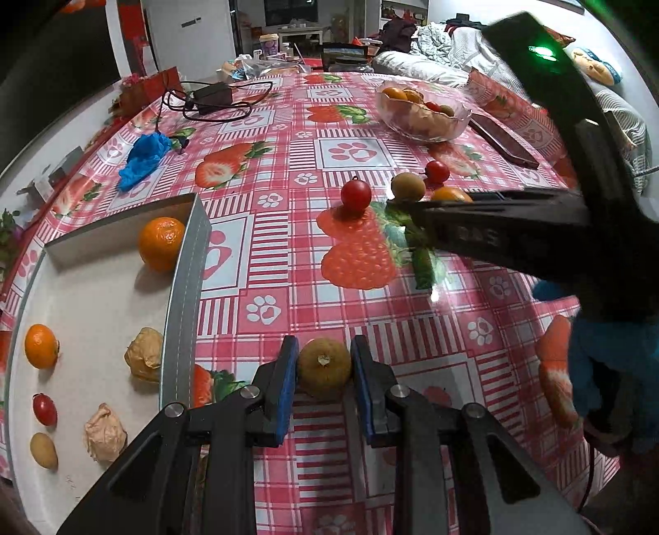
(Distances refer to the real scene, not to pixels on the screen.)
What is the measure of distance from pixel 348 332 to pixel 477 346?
77mm

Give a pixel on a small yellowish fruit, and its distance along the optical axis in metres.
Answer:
(325, 368), 0.096 metres

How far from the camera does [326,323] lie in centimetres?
13.3

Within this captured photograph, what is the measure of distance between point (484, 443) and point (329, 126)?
1.052 feet

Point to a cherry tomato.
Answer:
(45, 409)

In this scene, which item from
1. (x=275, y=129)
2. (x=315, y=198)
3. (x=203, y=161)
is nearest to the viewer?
(x=315, y=198)

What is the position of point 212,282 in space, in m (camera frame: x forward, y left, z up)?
(0.149, 0.070, -0.001)

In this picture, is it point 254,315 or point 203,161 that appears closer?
point 254,315

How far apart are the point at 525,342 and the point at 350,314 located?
11.7cm

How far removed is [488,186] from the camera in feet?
0.672

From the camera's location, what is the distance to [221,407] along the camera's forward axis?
66 mm

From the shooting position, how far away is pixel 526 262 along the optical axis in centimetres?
6.4

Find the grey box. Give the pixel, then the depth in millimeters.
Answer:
(187, 296), 123 millimeters

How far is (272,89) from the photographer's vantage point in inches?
15.30

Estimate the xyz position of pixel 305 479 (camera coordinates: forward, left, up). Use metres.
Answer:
(0.090, 0.008, -0.091)

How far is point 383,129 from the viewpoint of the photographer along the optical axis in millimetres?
263

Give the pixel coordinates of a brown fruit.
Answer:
(43, 450)

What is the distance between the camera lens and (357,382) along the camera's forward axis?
9.4cm

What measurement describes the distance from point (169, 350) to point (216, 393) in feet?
0.115

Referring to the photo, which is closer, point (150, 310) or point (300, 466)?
point (300, 466)

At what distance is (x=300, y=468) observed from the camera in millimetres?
93
